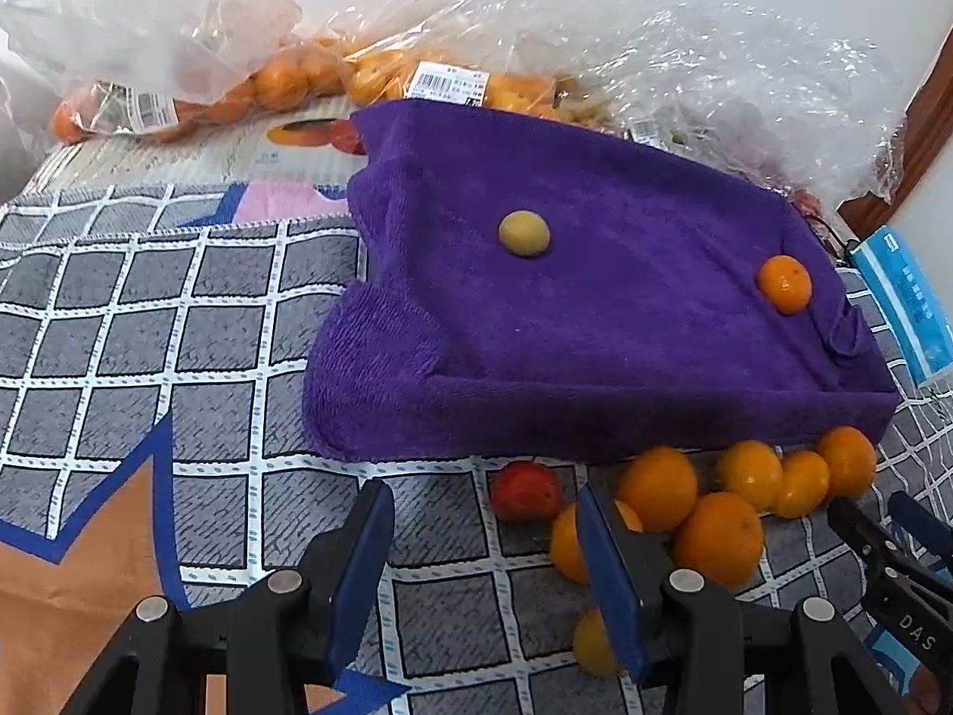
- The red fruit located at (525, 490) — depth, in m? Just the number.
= 0.152
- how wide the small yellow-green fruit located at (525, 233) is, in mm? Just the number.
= 27
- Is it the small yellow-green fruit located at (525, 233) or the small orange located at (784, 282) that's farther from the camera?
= small orange
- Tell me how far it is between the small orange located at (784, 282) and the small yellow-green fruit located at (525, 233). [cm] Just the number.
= 18.6
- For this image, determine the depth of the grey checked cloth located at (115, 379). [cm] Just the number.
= 14.9
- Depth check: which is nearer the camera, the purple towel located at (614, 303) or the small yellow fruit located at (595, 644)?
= small yellow fruit
